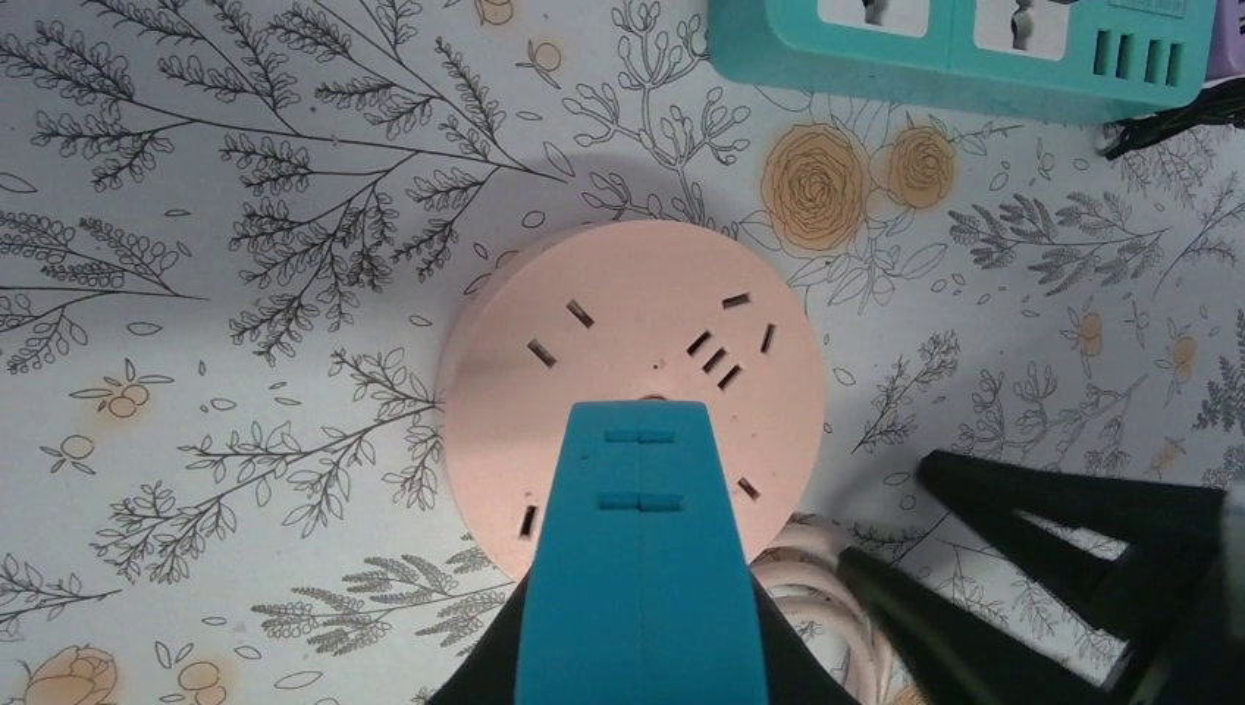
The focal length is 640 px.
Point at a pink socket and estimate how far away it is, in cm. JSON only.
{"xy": [633, 312], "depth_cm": 15.1}
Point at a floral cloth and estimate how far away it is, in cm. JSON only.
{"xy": [287, 165], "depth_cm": 14.9}
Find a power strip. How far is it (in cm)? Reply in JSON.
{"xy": [1087, 62], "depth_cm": 18.3}
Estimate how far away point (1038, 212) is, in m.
0.226
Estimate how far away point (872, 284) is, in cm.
20.7
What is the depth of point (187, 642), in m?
0.157
